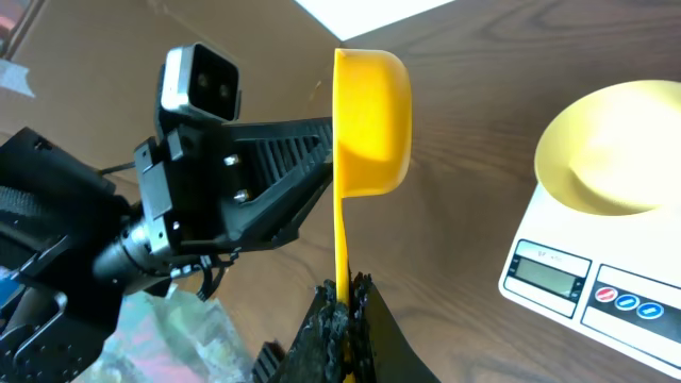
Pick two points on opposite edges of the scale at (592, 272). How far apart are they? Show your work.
True size ≈ 20.6 cm
Edge pixels: (590, 95), (590, 336)
Size in the image = 336 - 95 = 241 px
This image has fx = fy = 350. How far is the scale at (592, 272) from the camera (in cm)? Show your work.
Distance = focal length * true size / size in the image = 350 * 20.6 / 241 = 29.9 cm
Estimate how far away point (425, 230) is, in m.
0.483
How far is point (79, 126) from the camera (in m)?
0.728
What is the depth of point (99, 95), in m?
0.736
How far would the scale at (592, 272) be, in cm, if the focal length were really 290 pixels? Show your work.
Distance = focal length * true size / size in the image = 290 * 20.6 / 241 = 24.8 cm
